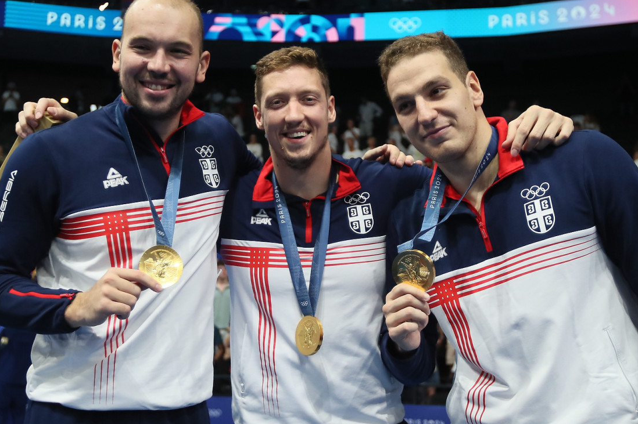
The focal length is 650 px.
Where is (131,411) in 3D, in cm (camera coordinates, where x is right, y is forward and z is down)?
(-63, 218, 67)

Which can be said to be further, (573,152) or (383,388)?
(383,388)

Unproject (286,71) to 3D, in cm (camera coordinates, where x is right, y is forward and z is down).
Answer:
(-13, 260, -55)

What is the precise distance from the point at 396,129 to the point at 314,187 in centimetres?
1230

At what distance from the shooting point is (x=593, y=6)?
14482mm

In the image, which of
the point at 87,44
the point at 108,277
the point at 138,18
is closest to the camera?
the point at 108,277

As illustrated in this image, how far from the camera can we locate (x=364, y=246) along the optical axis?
252 centimetres

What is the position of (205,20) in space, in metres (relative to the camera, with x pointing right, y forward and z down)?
(-2.70, 15.77, -4.58)

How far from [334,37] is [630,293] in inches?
568

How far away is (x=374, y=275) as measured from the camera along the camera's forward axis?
2.49 m

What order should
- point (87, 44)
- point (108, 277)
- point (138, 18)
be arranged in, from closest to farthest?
point (108, 277) → point (138, 18) → point (87, 44)

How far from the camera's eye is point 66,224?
2229 mm

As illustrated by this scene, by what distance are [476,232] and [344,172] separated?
27.2 inches

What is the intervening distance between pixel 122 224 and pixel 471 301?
3.94 feet

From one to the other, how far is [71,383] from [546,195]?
165 cm

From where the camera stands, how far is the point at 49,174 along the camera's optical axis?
222 cm

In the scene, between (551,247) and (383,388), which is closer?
(551,247)

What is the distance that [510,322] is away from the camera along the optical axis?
6.58 feet

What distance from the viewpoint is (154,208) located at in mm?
2275

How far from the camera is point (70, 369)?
216cm

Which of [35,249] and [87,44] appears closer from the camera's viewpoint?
[35,249]

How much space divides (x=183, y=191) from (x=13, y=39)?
1671 centimetres

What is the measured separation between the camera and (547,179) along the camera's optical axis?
2060mm
